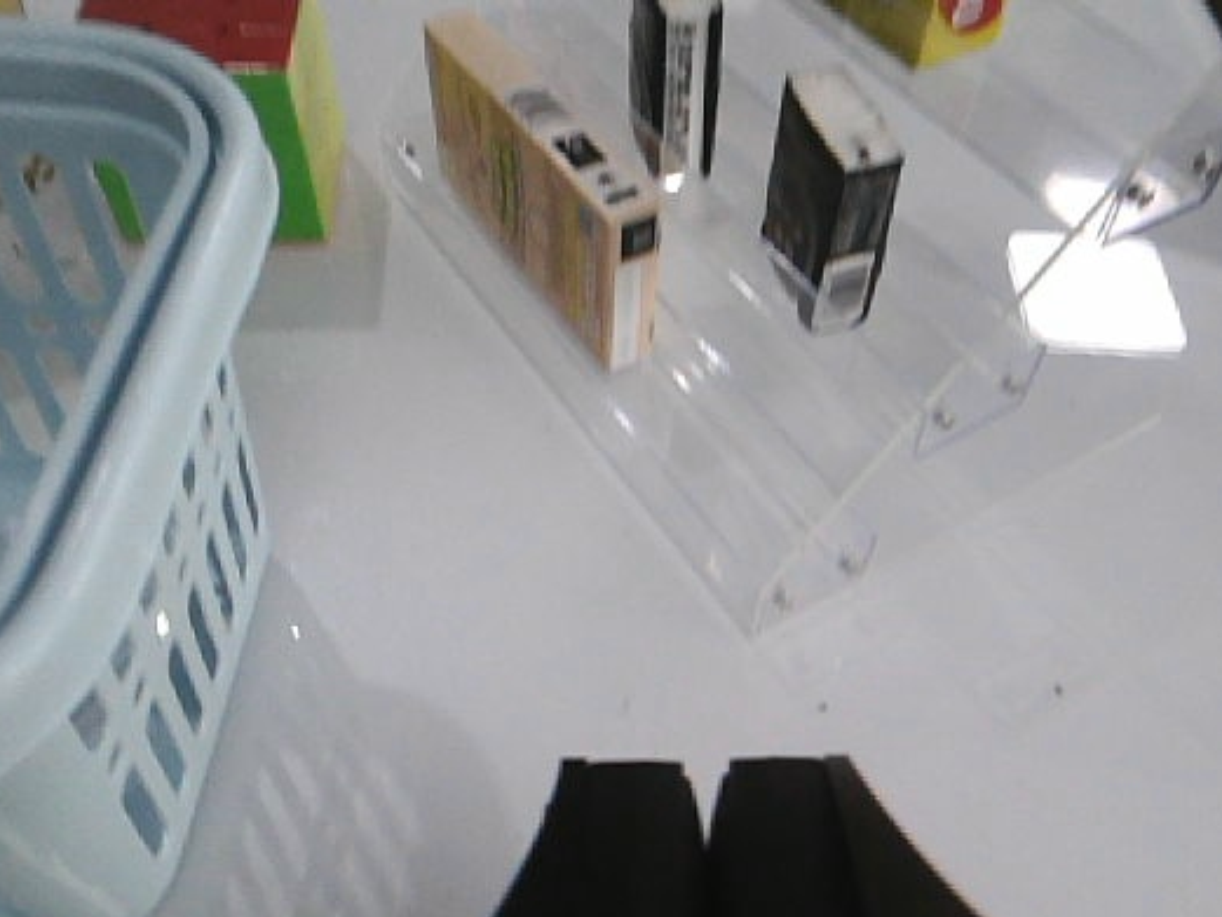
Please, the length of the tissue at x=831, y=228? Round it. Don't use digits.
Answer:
three inches
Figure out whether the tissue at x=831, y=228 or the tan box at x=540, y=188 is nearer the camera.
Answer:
the tissue
